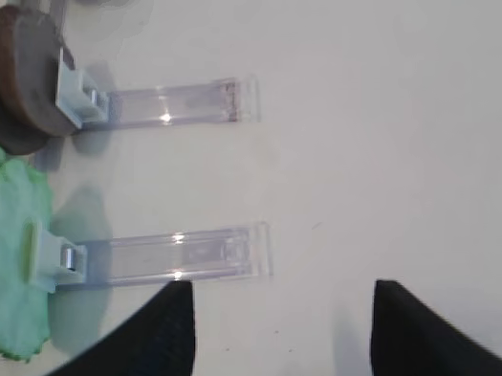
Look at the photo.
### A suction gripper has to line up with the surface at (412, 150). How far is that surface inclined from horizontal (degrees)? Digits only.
0

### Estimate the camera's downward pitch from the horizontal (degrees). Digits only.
65

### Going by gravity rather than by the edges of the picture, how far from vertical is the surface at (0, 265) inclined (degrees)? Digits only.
5

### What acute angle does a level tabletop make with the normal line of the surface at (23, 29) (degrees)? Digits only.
5

